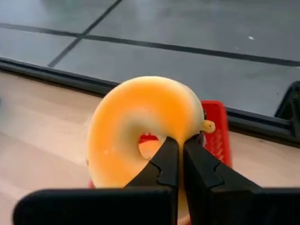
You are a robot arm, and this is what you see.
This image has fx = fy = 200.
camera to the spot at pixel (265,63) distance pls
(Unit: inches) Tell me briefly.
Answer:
Depth: 55.4in.
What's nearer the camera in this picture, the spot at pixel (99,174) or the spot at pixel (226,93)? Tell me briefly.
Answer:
The nearer one is the spot at pixel (99,174).
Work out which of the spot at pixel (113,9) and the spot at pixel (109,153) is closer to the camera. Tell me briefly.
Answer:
The spot at pixel (109,153), by the look of it.
